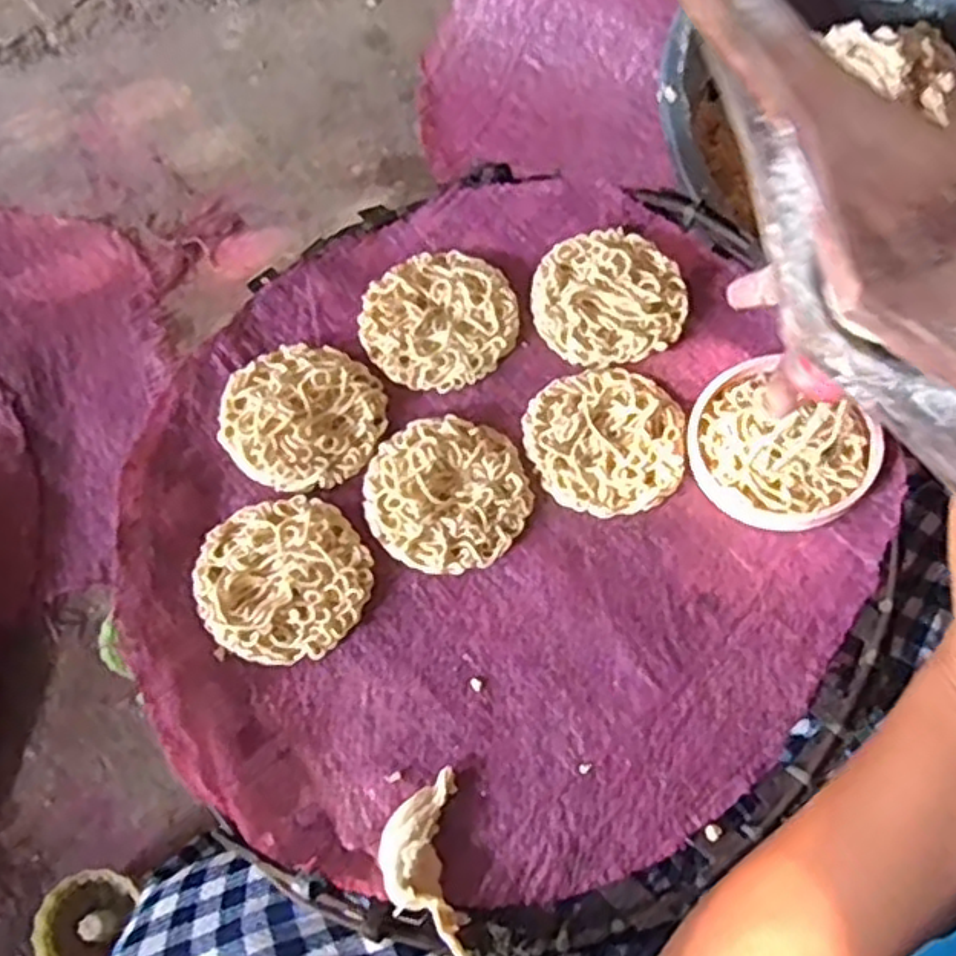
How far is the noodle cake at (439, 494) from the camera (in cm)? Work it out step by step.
Edge pixels: (362, 496), (535, 496)
True size ≈ 8.2 cm
Size in the image = 535 - 362 = 173 px
Focal length ≈ 870 px
Distance from the camera = focal length * true size / size in the image = 870 * 8.2 / 173 = 41.2 cm
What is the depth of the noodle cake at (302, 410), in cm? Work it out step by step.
Edge pixels: (218, 418), (388, 418)
True size ≈ 8.3 cm
Size in the image = 388 - 218 = 170 px
Distance from the camera = focal length * true size / size in the image = 870 * 8.3 / 170 = 42.5 cm
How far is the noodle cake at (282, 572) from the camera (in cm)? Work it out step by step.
Edge pixels: (191, 581), (374, 581)
True size ≈ 8.4 cm
Size in the image = 374 - 191 = 183 px
Distance from the camera = focal length * true size / size in the image = 870 * 8.4 / 183 = 39.9 cm
